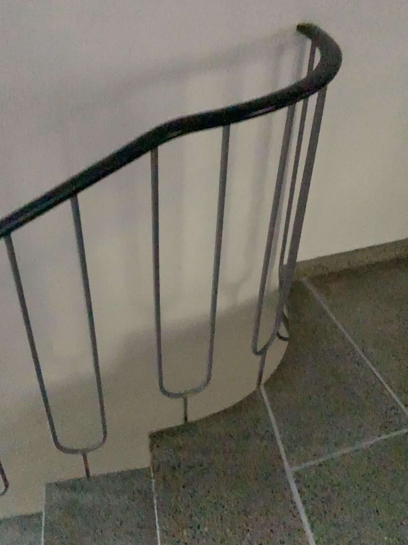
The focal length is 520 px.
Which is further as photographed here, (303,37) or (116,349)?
(116,349)

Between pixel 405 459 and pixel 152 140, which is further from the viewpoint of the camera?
pixel 405 459

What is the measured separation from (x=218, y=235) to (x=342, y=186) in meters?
0.81

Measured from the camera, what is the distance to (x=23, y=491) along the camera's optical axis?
2.24m

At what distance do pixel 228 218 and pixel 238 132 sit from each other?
300 millimetres

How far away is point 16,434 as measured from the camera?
2.05 m

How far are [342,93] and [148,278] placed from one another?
2.88ft

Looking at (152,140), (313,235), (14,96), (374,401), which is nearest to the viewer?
(152,140)

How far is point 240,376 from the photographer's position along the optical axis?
223 centimetres

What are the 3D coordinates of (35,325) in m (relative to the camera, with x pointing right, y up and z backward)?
(-0.55, -0.17, -1.72)

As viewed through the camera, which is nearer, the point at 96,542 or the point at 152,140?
the point at 152,140

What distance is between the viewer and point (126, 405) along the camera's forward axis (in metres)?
2.16

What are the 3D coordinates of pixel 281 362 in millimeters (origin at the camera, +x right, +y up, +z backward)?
(254, -291, -1702)

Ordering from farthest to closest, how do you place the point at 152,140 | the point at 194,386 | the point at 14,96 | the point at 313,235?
the point at 194,386, the point at 313,235, the point at 14,96, the point at 152,140

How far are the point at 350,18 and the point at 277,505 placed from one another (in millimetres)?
1322

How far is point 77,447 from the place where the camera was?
2.04 metres

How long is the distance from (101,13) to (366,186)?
1.09 meters

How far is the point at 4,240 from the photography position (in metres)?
1.14

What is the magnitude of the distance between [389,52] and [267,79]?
41 centimetres

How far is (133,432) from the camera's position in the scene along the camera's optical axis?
2.26 m

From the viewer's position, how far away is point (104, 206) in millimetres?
1561

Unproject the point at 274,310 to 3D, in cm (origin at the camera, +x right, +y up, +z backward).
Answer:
(25, -13, -183)

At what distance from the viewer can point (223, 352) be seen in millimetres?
2172
